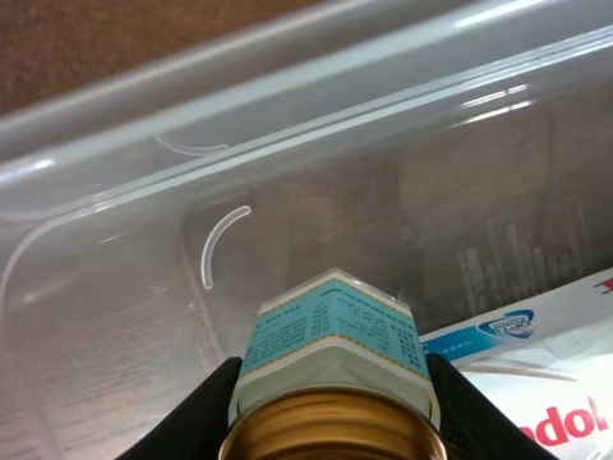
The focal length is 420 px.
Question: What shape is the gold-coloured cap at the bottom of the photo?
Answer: Round

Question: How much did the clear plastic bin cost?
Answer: The photo can't tell me what the bin cost.

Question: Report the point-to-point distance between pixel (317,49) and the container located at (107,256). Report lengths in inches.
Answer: 3.9

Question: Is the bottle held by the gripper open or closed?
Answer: Closed, with its cap on

